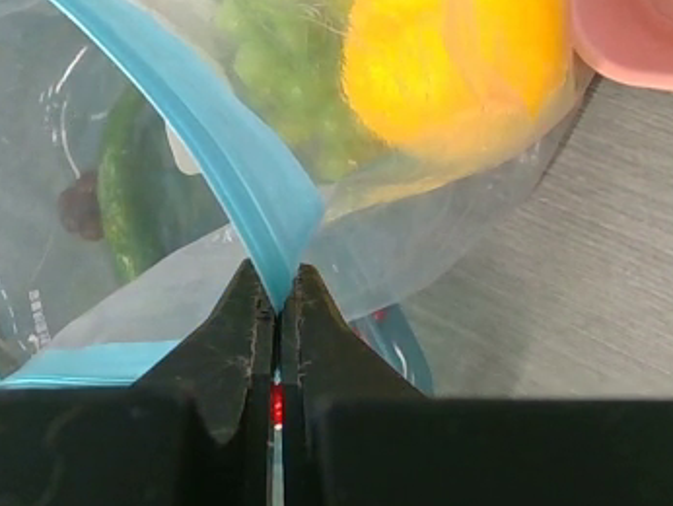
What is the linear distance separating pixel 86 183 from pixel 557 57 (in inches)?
6.70

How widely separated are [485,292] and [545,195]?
6.0 centimetres

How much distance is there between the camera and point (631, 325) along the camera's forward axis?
355 mm

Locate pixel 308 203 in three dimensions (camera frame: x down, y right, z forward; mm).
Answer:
(-10, -5, 144)

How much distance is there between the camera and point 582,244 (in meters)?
0.354

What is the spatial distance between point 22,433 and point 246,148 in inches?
4.18

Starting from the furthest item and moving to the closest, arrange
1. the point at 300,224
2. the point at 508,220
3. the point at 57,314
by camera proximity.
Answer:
the point at 508,220, the point at 57,314, the point at 300,224

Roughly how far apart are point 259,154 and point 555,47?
0.171 m

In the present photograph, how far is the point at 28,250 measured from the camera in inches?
9.21

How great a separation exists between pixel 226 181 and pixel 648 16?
9.42 inches

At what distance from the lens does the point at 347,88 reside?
0.779 ft

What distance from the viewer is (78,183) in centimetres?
24.0

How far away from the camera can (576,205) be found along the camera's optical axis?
35.0 centimetres

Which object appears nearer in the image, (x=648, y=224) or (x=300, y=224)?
(x=300, y=224)

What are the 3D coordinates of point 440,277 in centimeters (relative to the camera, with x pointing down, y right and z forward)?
(1.2, 5.3, 39.5)

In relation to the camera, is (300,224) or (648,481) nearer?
(648,481)

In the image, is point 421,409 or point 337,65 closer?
point 421,409

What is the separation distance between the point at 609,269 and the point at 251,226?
26.1cm

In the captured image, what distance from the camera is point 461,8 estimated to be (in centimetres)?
25.1

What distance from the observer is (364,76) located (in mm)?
240

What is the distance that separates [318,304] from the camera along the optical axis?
4.58 inches

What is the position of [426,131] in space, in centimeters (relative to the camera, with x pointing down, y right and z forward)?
(-4.0, 2.9, 24.8)

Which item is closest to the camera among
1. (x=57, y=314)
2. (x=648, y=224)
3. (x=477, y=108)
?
(x=57, y=314)
